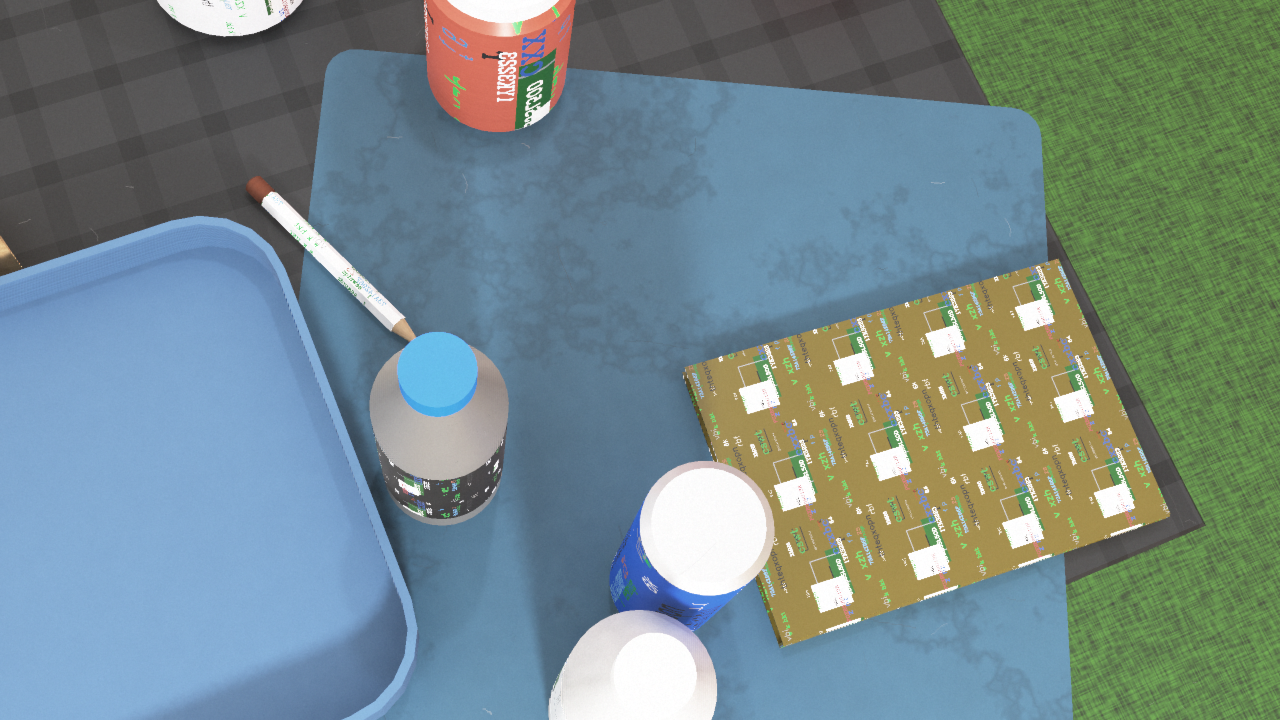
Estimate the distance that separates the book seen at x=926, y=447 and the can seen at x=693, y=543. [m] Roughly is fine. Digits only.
0.20
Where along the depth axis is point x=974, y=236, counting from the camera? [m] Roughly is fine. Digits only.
0.77
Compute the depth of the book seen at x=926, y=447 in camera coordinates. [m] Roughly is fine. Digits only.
0.72
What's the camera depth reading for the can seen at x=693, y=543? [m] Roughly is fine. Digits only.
0.57
